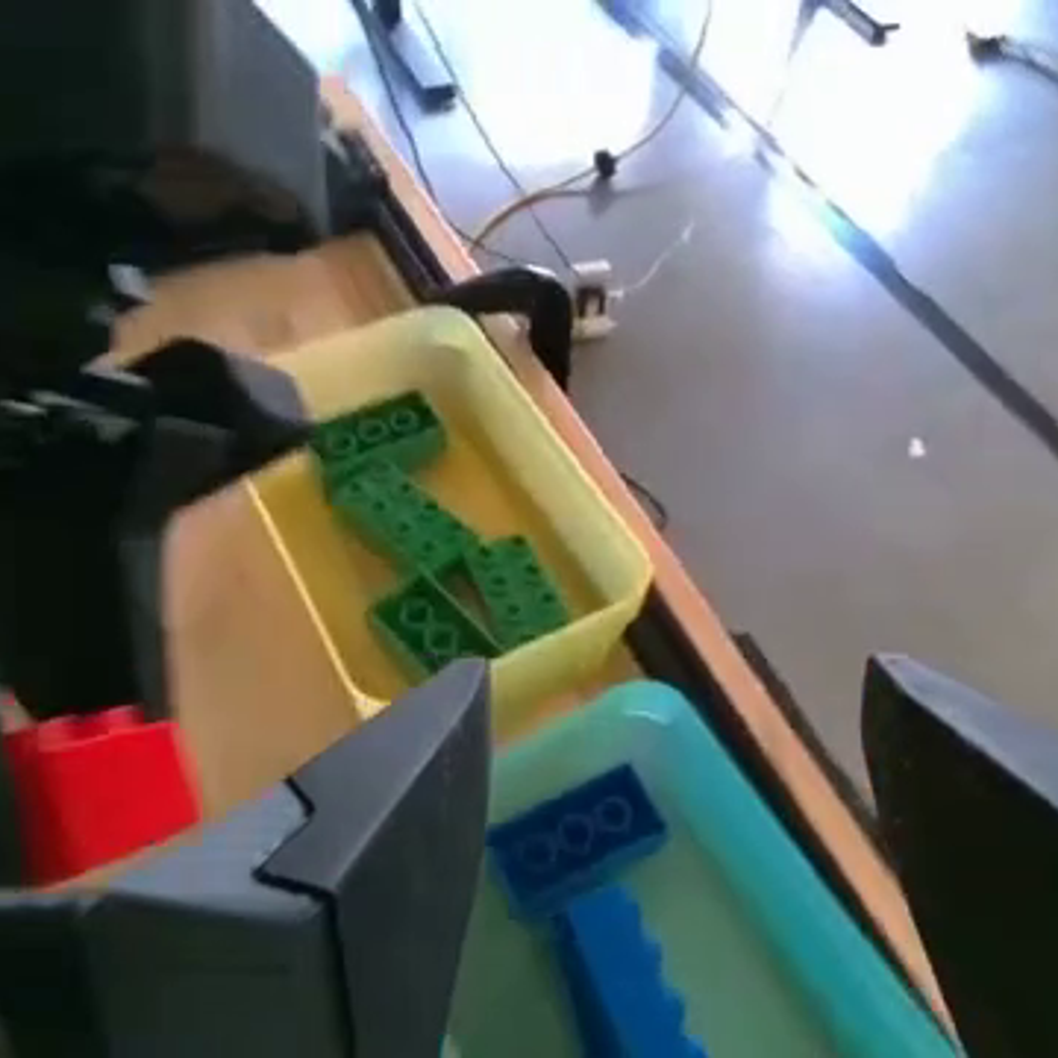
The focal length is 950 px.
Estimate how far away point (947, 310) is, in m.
2.051
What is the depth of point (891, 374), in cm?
189.7
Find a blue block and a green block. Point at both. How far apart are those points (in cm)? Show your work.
Blue block: at (589, 833), depth ≈ 35.6 cm
Green block: at (424, 627), depth ≈ 40.0 cm
Offset in the image plane ≈ 10.0 cm
Depth offset = 40.0 − 35.6 = 4.4 cm
Straight-line distance = √(offset in the image plane² + depth offset²) = √(10.0² + 4.4²) = 10.9 cm
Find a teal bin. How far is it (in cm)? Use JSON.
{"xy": [792, 988], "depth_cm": 34.4}
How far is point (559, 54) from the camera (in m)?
2.552
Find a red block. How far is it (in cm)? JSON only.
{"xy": [98, 765], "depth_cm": 15.8}
